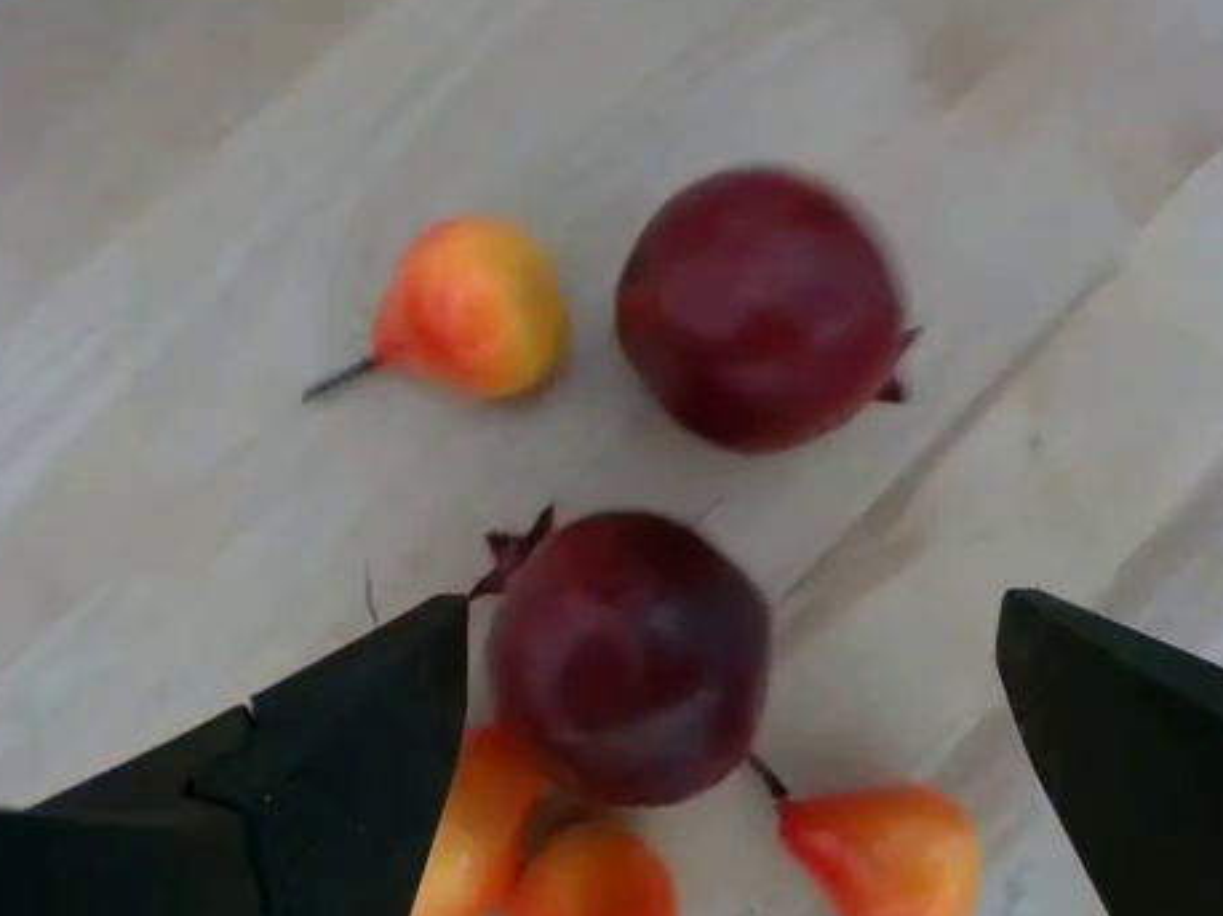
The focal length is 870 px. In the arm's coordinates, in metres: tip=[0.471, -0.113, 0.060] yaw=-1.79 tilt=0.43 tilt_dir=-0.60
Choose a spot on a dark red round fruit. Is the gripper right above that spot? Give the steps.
Dark red round fruit: pixel (759, 316)
Where the gripper would land: (698, 606)
Error right in the image ≈ 0.010 m
Error up in the image ≈ 0.044 m
Image right, in the arm's axes = (cos(yaw), sin(yaw)) = (cos(-1.79), sin(-1.79)) = (-0.217, -0.976)
Image up, in the arm's axes = (-sin(yaw), cos(yaw)) = (0.976, -0.217)
Move = error right * image right + error up * image up = 0.010 * (-0.217, -0.976) + 0.044 * (0.976, -0.217) = (0.041, -0.019) m
New position = tip + move = (0.471, -0.113) + (0.041, -0.019) = (0.512, -0.132) m
Distance to move = sqrt(0.041^2 + (-0.019)^2) = 0.045 m
Lined up (within 0.02 m)? 0.045 >= 0.02, so no
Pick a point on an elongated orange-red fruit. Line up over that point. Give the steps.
Elongated orange-red fruit: pixel (594, 893)
Where the gripper would land: (698, 606)
Error right in the image ≈ -0.014 m
Error up in the image ≈ -0.049 m
Image right, in the arm's axes = (cos(yaw), sin(yaw)) = (cos(-1.79), sin(-1.79)) = (-0.217, -0.976)
Image up, in the arm's axes = (-sin(yaw), cos(yaw)) = (0.976, -0.217)
Move = error right * image right + error up * image up = -0.014 * (-0.217, -0.976) + (-0.049) * (0.976, -0.217) = (-0.045, 0.024) m
New position = tip + move = (0.471, -0.113) + (-0.045, 0.024) = (0.426, -0.089) m
Distance to move = sqrt((-0.045)^2 + 0.024^2) = 0.051 m
Lined up before the move (within 0.02 m)? 0.051 >= 0.02, so no
